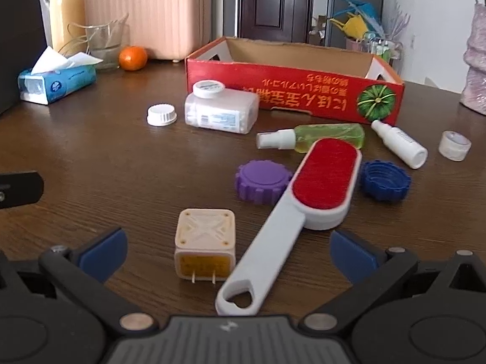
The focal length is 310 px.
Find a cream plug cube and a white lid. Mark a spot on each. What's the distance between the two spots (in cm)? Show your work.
Cream plug cube: at (206, 233), depth ≈ 20.4 cm
White lid: at (160, 115), depth ≈ 41.3 cm
Offset in the image plane ≈ 13.2 cm
Depth offset = 41.3 − 20.4 = 20.9 cm
Distance = √(offset in the image plane² + depth offset²) = √(13.2² + 20.9²) = 24.7 cm
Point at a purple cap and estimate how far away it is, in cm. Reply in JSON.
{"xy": [263, 182], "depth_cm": 28.1}
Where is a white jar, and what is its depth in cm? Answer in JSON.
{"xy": [213, 105], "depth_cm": 38.4}
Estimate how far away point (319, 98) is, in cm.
43.4
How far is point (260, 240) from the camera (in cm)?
21.5
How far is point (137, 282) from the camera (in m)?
0.202
